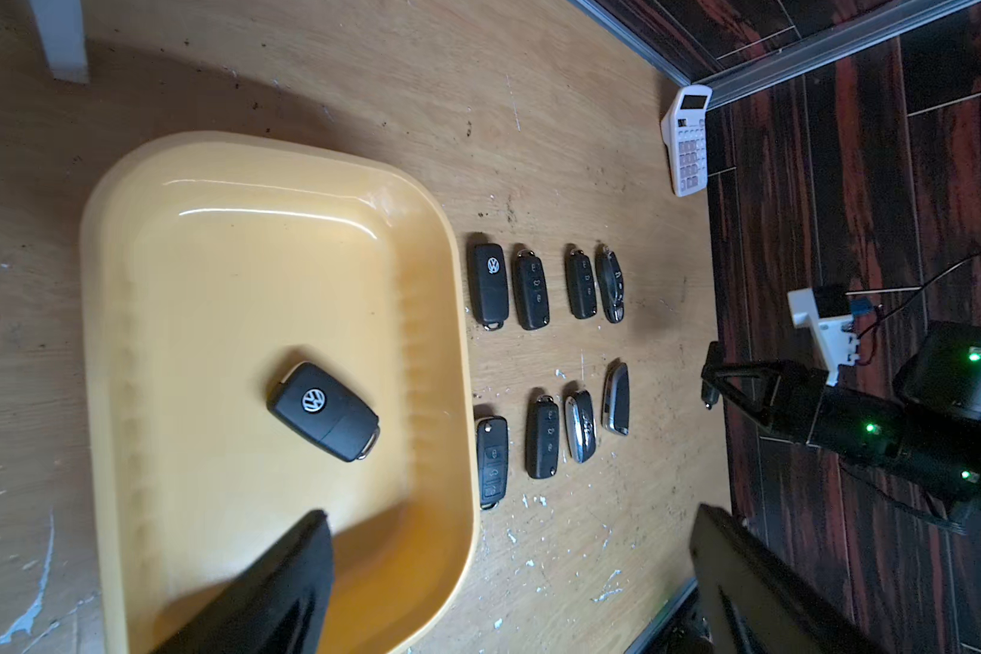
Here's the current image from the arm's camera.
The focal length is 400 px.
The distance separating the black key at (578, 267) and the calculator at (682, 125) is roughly 34.7 cm.
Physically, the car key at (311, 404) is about 6.8 cm in length.
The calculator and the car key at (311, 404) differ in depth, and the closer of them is the car key.
